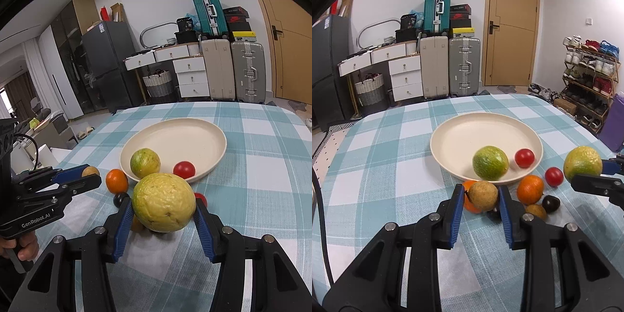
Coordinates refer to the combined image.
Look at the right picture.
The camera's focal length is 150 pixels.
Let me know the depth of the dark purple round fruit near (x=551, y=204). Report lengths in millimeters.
168mm
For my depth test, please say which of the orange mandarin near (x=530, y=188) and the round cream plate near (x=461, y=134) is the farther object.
The round cream plate
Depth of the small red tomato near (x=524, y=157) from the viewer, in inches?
8.8in
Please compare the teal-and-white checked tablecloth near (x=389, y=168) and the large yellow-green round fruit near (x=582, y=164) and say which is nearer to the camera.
The large yellow-green round fruit
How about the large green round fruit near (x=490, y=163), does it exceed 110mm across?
No
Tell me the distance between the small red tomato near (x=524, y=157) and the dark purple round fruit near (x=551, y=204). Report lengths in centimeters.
8.4cm
